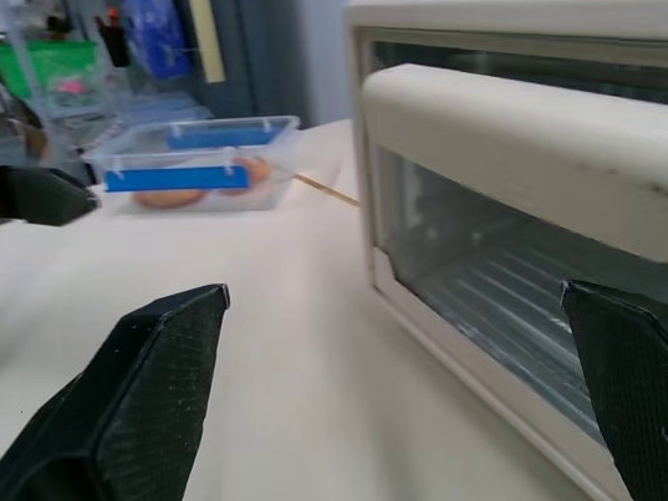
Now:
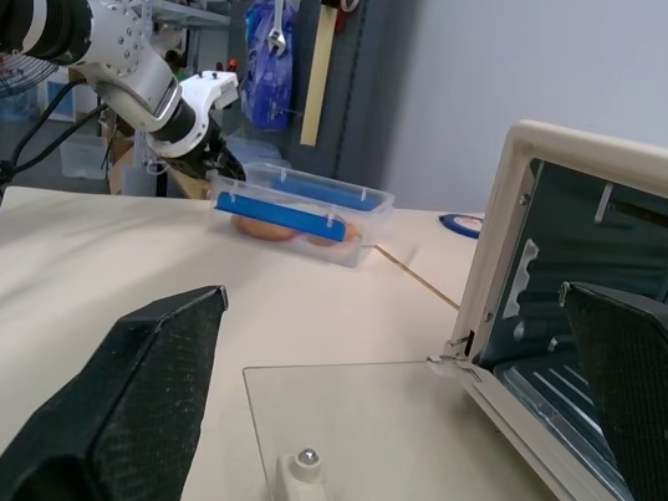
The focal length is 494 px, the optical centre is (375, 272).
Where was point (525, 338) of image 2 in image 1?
[440, 244]
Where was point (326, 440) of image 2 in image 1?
[248, 416]
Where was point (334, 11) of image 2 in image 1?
out of view
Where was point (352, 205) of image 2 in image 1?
[258, 141]
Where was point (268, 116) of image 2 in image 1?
[166, 62]
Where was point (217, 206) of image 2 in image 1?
[108, 189]
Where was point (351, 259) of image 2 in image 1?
[269, 199]
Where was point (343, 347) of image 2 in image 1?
[264, 304]
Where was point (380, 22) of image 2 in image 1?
out of view
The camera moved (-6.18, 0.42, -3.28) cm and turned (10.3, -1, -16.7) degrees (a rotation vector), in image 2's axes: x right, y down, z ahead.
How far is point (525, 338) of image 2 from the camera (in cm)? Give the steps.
Same point in image 1: (440, 244)
Lens distortion: small
Without the rotation = (440, 244) rotated by (-10.3, 1, 16.7) degrees = (442, 353)
Disparity in x = 442 − 525 = -83 px
Pixels from centre = 442 − 375 = 67 px
Depth = (focal length × move right − pixels from centre × move ahead) ÷ disparity = (494 × (-6.18) − 67 × (-3.28)) ÷ (-83) = (-3052.92 − (-219.76)) ÷ (-83) = -2833.16 ÷ (-83) = 34.1 cm
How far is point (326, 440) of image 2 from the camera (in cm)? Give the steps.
Same point in image 1: (248, 416)
Lens distortion: small
Without the rotation = (248, 416) rotated by (-10.3, 1, 16.7) degrees = (198, 471)
Disparity in x = 198 − 326 = -128 px
Pixels from centre = 198 − 375 = -177 px
Depth = (focal length × move right − pixels from centre × move ahead) ÷ disparity = (494 × (-6.18) − (-177) × (-3.28)) ÷ (-128) = (-3052.92 − 580.56) ÷ (-128) = -3633.48 ÷ (-128) = 28.4 cm
